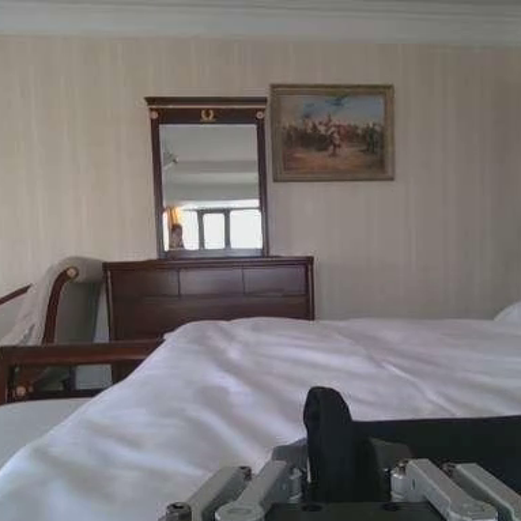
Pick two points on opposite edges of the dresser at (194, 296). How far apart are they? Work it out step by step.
True span ~ 114.8 cm
Opposite edges: (107, 302), (312, 289)
Span in the image = sqrt((312 - 107)**2 + (302 - 289)**2) = 205 px
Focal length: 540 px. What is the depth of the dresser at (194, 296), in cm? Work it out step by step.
Distance from the camera = focal length * true span / span in the image = 540 * 114.8 / 205 = 302.4 cm
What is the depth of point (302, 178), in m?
3.50
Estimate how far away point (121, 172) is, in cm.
335.9
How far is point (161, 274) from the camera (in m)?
2.99
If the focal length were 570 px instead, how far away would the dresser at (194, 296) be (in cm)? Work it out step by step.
Distance from the camera = focal length * true span / span in the image = 570 * 114.8 / 205 = 319.2 cm
